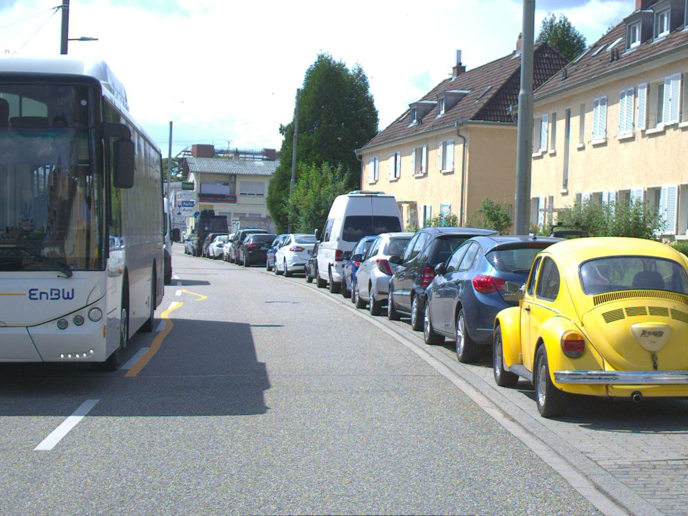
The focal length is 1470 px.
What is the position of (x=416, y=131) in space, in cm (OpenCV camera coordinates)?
(383, -666, 7812)

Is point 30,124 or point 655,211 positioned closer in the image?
point 30,124

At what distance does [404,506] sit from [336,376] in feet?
23.8

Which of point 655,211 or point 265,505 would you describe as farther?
point 655,211

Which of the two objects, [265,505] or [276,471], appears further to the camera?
[276,471]

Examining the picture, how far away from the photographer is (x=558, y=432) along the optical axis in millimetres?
11416

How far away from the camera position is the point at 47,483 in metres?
9.00

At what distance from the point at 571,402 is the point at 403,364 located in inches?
214

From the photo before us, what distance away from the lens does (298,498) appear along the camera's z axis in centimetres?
860

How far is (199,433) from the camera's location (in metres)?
11.2

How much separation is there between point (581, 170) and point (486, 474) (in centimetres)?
4105

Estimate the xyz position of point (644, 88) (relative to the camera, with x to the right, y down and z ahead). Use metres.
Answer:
(8.69, -4.85, 42.50)

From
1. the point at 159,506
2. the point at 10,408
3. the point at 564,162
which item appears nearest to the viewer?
the point at 159,506

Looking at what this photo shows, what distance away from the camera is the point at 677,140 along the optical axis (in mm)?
39688

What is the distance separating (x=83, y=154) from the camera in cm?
1412

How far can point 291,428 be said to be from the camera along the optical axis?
11.7 metres

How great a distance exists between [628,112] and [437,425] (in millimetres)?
33721

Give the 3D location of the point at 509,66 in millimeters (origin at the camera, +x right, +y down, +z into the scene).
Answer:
(8135, -9336, 72177)

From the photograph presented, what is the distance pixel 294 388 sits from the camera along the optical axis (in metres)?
14.5

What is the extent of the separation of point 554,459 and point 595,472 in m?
0.69

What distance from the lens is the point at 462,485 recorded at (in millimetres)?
9012

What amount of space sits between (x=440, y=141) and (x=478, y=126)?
739cm

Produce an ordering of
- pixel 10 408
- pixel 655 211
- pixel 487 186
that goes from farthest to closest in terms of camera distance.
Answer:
pixel 487 186 → pixel 655 211 → pixel 10 408
